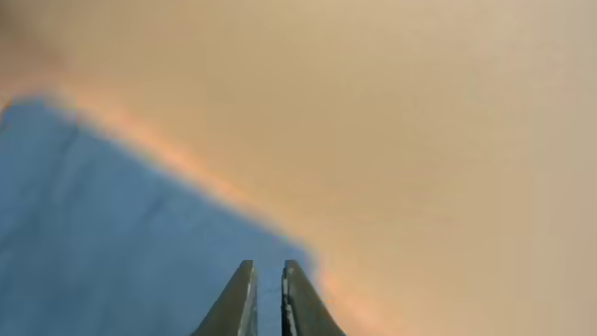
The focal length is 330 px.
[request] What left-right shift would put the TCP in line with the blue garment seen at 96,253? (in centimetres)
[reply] 8.9 to the left
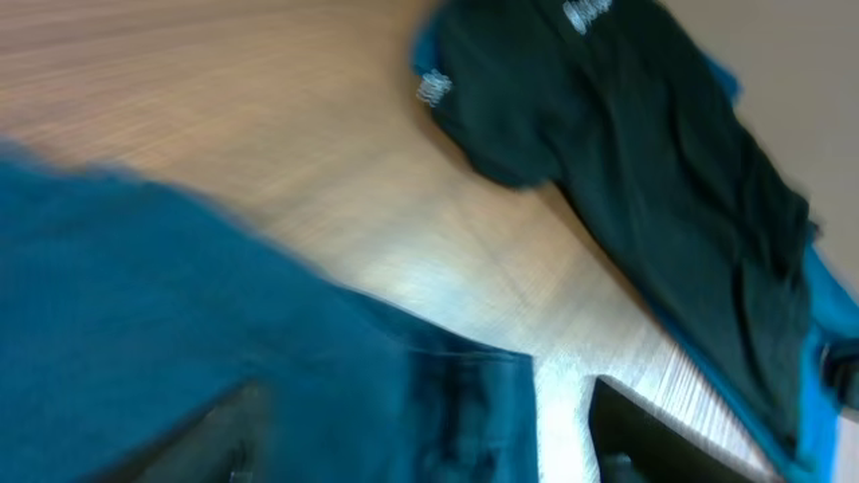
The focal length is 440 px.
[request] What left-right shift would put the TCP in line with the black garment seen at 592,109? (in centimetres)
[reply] 14.7 to the right
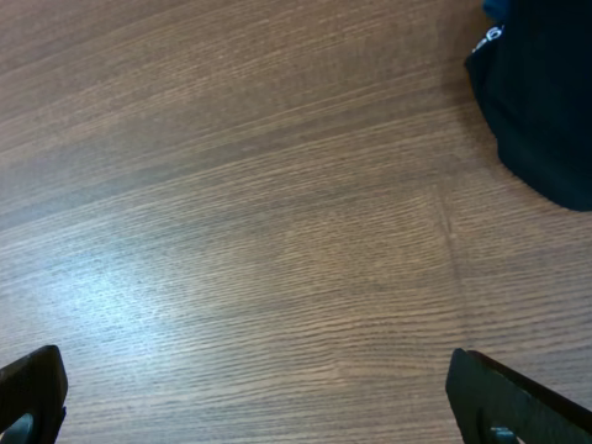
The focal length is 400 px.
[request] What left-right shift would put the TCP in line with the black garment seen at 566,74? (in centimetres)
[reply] 15.1 to the right
